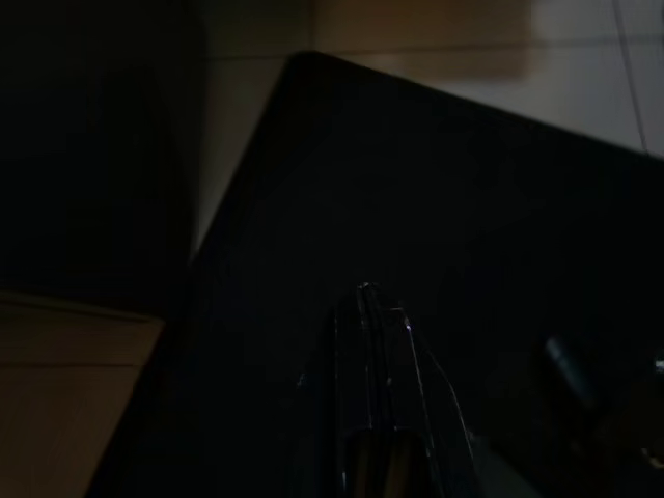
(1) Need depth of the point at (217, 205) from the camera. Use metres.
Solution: about 0.664 m
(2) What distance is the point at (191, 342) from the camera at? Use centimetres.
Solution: about 60.4 cm
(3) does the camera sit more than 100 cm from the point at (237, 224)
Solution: nope
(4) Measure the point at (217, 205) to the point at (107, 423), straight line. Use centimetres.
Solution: about 36.2 cm
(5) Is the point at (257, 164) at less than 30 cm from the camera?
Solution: nope
